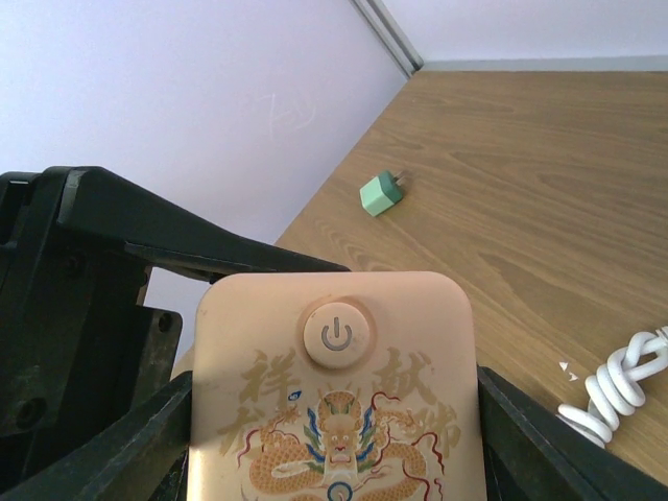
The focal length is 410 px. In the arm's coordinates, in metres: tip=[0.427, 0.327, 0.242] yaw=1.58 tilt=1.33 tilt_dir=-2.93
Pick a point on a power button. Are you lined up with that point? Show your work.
Power button: at (334, 334)
Where the gripper would land, going straight down: (337, 392)
Gap right in the image ≈ 0.015 m
Gap up in the image ≈ 0.000 m
Image right, in the arm's axes = (cos(yaw), sin(yaw)) = (cos(1.58), sin(1.58)) = (-0.009, 1.000)
Image up, in the arm's axes = (-sin(yaw), cos(yaw)) = (-1.000, -0.009)
Move = gap right × image right + gap up × image up = 0.015 × (-0.009, 1.000) + 0.000 × (-1.000, -0.009) = (0.000, 0.015) m
New position = tip + move = (0.427, 0.327) + (0.000, 0.015) = (0.427, 0.342) m
Distance to move = √(0.000² + 0.015²) = 0.015 m
Lined up (within 0.02 m)? 0.015 < 0.02, so yes
